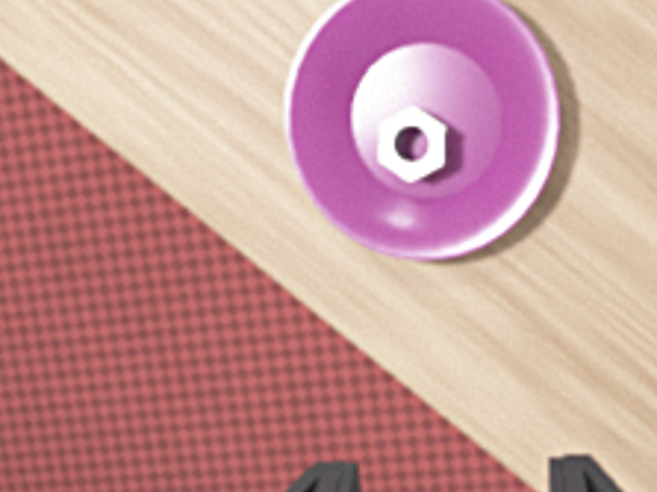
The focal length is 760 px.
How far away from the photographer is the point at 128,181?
157.2cm

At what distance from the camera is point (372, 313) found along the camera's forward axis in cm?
43.1

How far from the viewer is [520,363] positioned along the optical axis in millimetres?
402

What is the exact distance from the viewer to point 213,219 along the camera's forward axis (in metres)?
0.46

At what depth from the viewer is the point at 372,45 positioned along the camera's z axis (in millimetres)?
407

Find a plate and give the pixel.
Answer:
(440, 75)

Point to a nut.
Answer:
[396, 134]

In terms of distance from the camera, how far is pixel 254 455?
1536 mm
